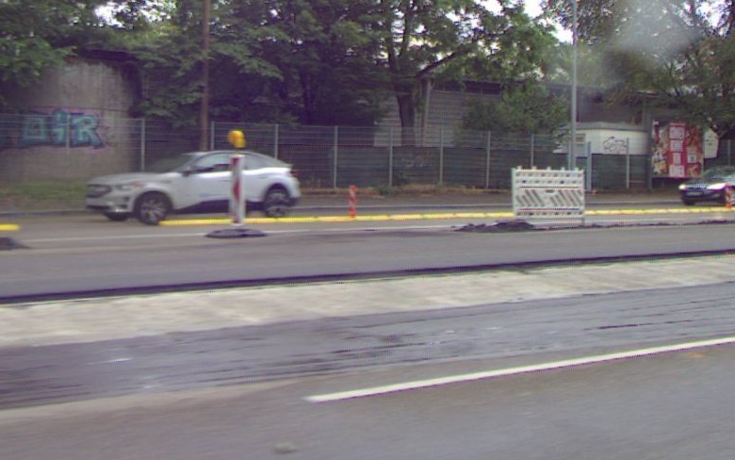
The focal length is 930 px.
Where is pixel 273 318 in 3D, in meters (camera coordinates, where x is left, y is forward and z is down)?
(0.84, 8.20, 0.74)

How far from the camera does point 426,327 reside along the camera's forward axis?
26.9ft

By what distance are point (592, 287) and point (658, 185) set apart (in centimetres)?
3553

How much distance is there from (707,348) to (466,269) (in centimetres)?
417

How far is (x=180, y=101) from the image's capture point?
1205 inches

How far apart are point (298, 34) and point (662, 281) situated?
25.1 meters

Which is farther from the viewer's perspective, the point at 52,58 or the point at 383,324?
the point at 52,58

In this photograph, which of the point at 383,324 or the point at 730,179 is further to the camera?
the point at 730,179

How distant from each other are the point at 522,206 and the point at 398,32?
48.0 ft

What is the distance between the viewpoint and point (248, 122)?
3386 centimetres

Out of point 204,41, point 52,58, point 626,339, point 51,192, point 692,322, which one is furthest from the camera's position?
point 204,41

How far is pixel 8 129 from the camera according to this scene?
89.0 ft

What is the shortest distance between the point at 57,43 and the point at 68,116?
2.67 meters

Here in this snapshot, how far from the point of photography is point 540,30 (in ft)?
119

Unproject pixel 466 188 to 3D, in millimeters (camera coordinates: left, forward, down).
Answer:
(-3606, 36163, -1557)

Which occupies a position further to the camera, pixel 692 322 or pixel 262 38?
pixel 262 38

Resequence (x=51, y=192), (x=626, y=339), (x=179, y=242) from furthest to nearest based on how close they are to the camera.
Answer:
(x=51, y=192) → (x=179, y=242) → (x=626, y=339)

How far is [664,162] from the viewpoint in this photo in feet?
148

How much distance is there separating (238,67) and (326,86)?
5554 mm

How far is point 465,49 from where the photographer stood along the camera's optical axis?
3859 centimetres

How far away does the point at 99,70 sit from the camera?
1099 inches

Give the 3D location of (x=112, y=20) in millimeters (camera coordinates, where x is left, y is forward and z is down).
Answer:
(8369, 29277, -6592)

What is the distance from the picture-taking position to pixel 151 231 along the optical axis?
1277 centimetres
